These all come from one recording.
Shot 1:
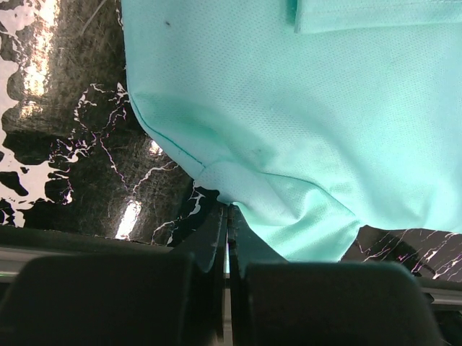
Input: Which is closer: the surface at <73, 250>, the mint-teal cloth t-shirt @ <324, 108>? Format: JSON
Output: {"answer": "mint-teal cloth t-shirt @ <324, 108>"}
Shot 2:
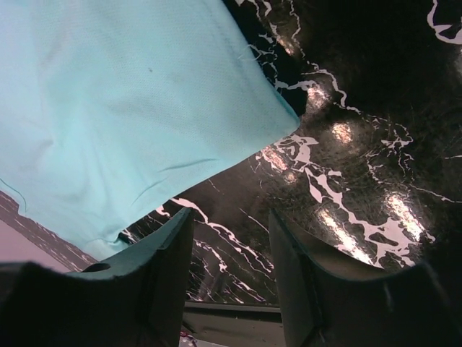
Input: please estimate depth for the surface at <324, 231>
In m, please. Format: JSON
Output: {"answer_m": 0.208}
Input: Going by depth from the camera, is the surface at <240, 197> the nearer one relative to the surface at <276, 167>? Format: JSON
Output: {"answer": false}
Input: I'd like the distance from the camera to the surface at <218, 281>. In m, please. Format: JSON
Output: {"answer_m": 0.366}
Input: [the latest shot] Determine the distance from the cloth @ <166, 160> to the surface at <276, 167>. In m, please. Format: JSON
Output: {"answer_m": 0.093}
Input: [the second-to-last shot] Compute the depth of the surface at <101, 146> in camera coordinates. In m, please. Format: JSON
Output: {"answer_m": 0.150}
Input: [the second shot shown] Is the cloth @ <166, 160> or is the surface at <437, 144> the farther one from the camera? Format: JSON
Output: {"answer": "cloth @ <166, 160>"}
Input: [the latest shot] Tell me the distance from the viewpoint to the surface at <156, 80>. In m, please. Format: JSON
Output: {"answer_m": 0.176}
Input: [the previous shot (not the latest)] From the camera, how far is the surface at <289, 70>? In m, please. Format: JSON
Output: {"answer_m": 0.149}
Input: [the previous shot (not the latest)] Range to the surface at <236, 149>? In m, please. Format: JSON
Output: {"answer_m": 0.165}
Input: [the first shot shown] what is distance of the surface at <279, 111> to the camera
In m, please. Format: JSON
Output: {"answer_m": 0.157}
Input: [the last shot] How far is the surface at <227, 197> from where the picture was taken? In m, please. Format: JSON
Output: {"answer_m": 0.232}
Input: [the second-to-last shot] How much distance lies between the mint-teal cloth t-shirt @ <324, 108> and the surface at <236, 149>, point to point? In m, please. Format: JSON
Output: {"answer_m": 0.058}
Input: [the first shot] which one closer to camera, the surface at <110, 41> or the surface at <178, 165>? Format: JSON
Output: {"answer": "surface at <110, 41>"}
